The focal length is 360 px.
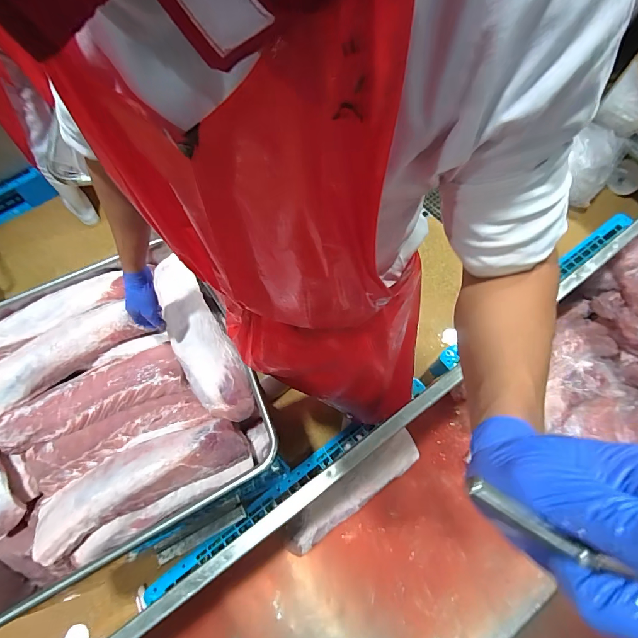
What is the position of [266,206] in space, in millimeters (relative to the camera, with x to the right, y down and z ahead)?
(-39, -84, 271)

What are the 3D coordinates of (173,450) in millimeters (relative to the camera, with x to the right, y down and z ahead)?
(-291, 262, 722)

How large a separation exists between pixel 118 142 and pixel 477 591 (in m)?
1.303

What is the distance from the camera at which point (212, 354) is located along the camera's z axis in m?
0.796

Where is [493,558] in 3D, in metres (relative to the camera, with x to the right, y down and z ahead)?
(0.504, 0.691, 1.056)

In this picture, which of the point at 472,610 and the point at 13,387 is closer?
the point at 13,387

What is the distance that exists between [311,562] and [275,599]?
5.22 inches

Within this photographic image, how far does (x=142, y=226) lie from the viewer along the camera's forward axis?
594mm

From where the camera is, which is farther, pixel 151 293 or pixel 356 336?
pixel 151 293

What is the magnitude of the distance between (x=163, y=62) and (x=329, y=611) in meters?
1.255

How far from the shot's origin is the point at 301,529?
103.9cm

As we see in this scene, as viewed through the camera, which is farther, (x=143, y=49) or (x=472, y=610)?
(x=472, y=610)

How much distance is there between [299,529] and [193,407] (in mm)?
519

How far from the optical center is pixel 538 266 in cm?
33.0

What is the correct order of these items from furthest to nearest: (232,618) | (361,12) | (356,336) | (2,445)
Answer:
1. (232,618)
2. (2,445)
3. (356,336)
4. (361,12)

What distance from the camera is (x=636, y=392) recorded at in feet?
3.697

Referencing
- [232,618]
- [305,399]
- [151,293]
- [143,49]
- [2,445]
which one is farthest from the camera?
[305,399]

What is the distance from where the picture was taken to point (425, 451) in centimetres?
117.4

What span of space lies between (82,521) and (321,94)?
2.740 feet

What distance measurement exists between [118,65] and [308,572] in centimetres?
121.5

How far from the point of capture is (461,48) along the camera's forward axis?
192mm

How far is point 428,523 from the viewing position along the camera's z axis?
1.088 meters

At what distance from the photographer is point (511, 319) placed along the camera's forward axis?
11.99 inches
